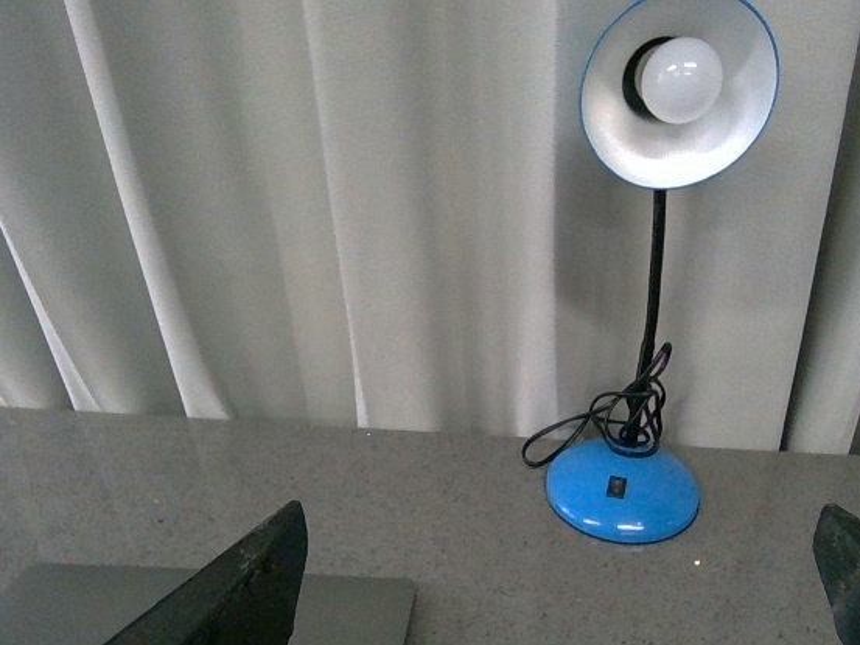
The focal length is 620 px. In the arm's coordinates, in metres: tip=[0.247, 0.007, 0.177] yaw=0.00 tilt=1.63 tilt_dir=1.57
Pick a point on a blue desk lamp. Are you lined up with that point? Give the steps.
Blue desk lamp: at (678, 86)
Where the gripper would land if lowered straight down: below the image
Gap right in the image ≈ 0.098 m
Gap up in the image ≈ 0.326 m
Image right, in the arm's axes = (cos(yaw), sin(yaw)) = (cos(0.00), sin(0.00)) = (1.000, 0.000)
Image up, in the arm's axes = (-sin(yaw), cos(yaw)) = (0.000, 1.000)
Move = gap right × image right + gap up × image up = 0.098 × (1.000, 0.000) + 0.326 × (0.000, 1.000) = (0.098, 0.326) m
Target = tip + move = (0.247, 0.007) + (0.098, 0.326) = (0.345, 0.333) m
Length of the move = √(0.098² + 0.326²) = 0.340 m
Lined up (within 0.02 m)? 0.340 ≥ 0.02, so no
